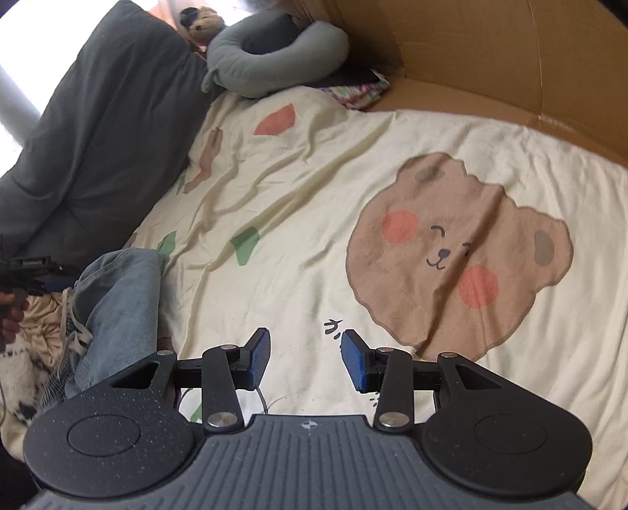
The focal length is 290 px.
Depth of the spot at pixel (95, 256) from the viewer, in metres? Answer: 0.555
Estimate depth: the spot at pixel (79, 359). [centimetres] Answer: 32.7
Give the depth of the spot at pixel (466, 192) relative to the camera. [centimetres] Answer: 25.4
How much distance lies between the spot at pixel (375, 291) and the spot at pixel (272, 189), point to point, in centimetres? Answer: 22.4
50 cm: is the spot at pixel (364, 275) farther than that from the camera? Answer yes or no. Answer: no
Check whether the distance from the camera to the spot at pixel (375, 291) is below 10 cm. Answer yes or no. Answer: no
